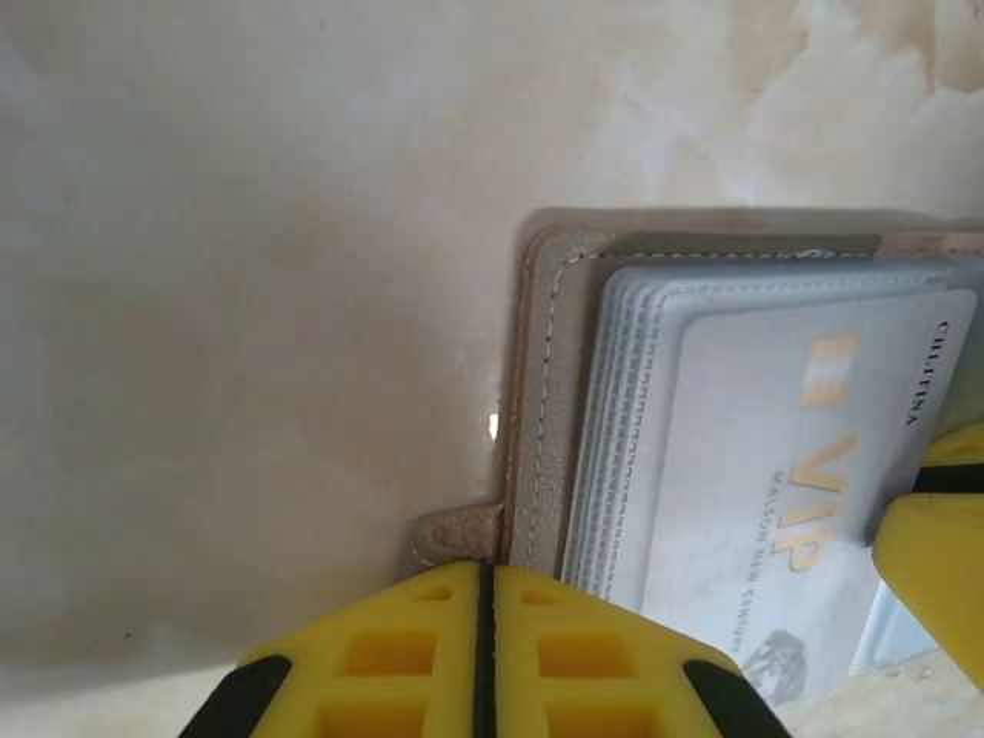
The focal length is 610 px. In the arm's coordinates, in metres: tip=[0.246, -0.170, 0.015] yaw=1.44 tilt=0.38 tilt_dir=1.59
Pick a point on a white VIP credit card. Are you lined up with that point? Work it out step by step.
White VIP credit card: at (804, 408)
Going straight down, the gripper lands at: (477, 577)
Error right in the picture ≈ 0.048 m
Error up in the picture ≈ 0.027 m
Picture right, in the arm's axes = (cos(yaw), sin(yaw)) = (cos(1.44), sin(1.44)) = (0.130, 0.991)
Picture up, in the arm's axes = (-sin(yaw), cos(yaw)) = (-0.991, 0.130)
Move = error right * picture right + error up * picture up = 0.048 * (0.130, 0.991) + 0.027 * (-0.991, 0.130) = (-0.021, 0.051) m
Goal = tip + move = (0.246, -0.170) + (-0.021, 0.051) = (0.225, -0.119) m
Length of the move = sqrt((-0.021)^2 + 0.051^2) = 0.055 m
Lined up (within 0.02 m)? 0.055 >= 0.02, so no
